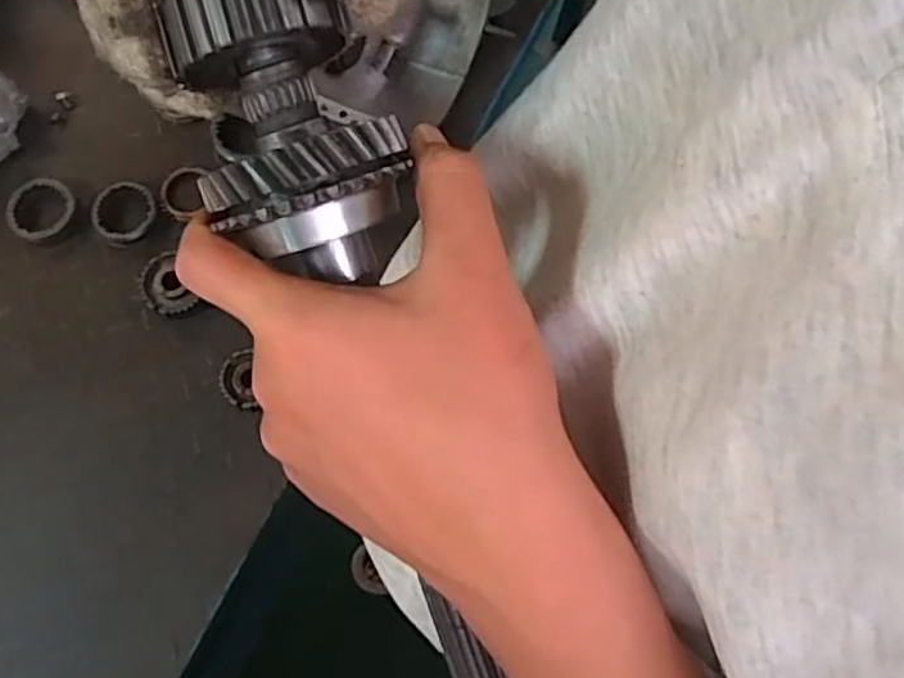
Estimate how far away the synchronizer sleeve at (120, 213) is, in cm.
80.3
